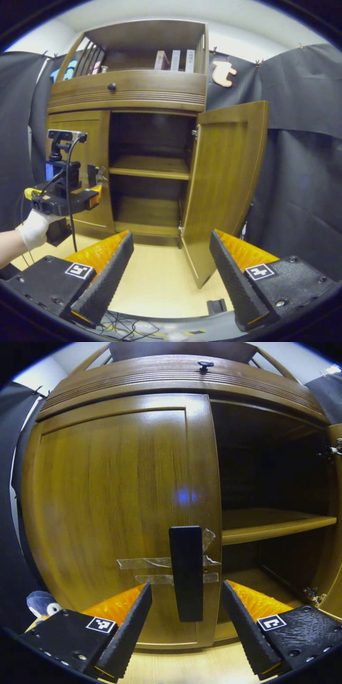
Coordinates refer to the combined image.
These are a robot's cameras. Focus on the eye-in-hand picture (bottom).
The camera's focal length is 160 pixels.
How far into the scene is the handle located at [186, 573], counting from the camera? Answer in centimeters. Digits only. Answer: 14.3
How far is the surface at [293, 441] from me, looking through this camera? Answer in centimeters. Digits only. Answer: 26.9
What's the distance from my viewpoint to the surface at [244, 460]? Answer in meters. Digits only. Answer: 0.478
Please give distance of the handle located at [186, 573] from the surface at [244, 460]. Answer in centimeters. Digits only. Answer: 49.1
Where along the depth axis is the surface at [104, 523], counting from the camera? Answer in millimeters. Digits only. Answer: 162
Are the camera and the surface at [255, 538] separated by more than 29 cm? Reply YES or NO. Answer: NO.
